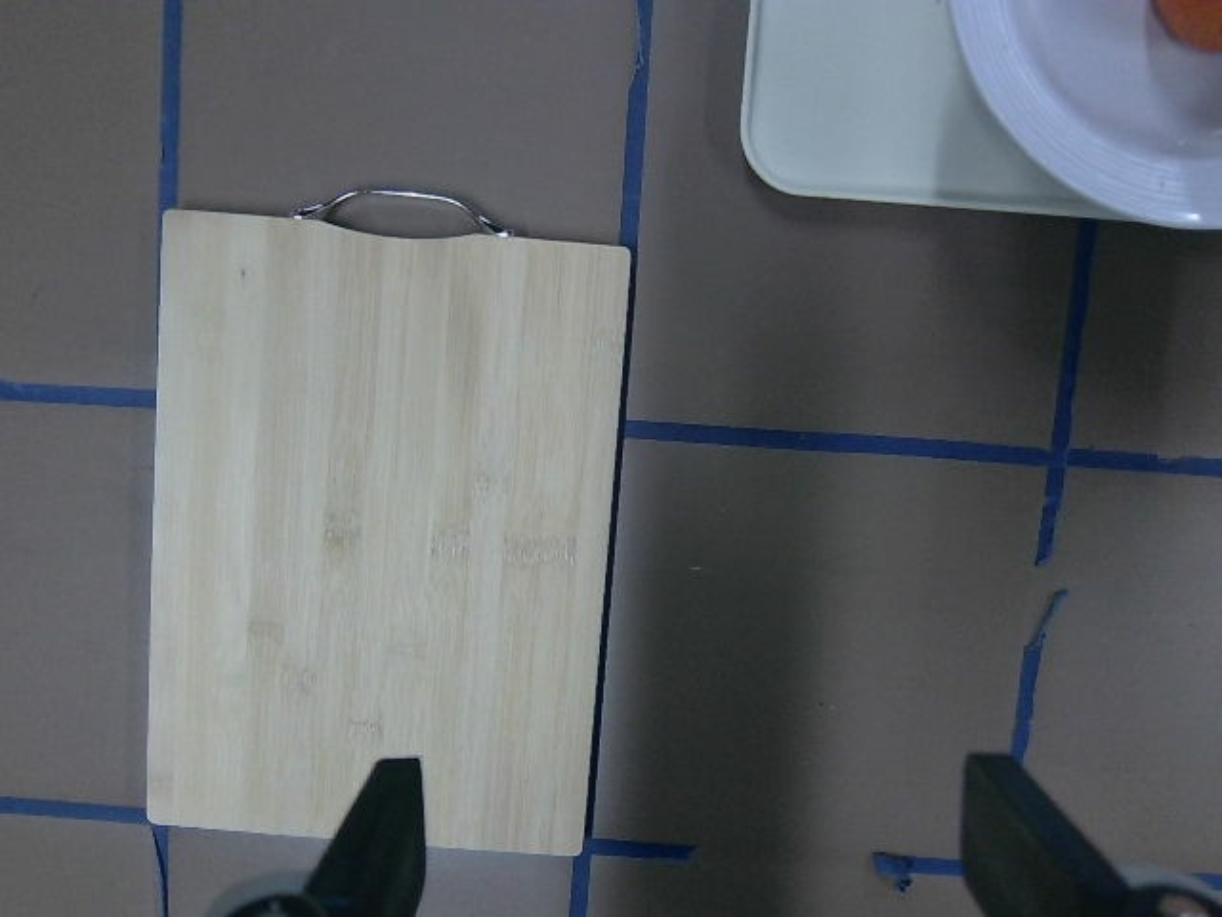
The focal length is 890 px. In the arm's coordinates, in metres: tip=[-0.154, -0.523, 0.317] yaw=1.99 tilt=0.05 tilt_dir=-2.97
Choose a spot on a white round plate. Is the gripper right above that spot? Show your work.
White round plate: pixel (1104, 100)
Spot straight below the gripper: (637, 527)
Gap right in the image ≈ 0.245 m
Gap up in the image ≈ 0.217 m
Image right, in the arm's axes = (cos(yaw), sin(yaw)) = (cos(1.99), sin(1.99)) = (-0.407, 0.913)
Image up, in the arm's axes = (-sin(yaw), cos(yaw)) = (-0.913, -0.407)
Move = gap right × image right + gap up × image up = 0.245 × (-0.407, 0.913) + 0.217 × (-0.913, -0.407) = (-0.298, 0.135) m
Target = tip + move = (-0.154, -0.523) + (-0.298, 0.135) = (-0.452, -0.388) m
Distance to move = √((-0.298)² + 0.135²) = 0.327 m
Lined up (within 0.02 m)? 0.327 ≥ 0.02, so no
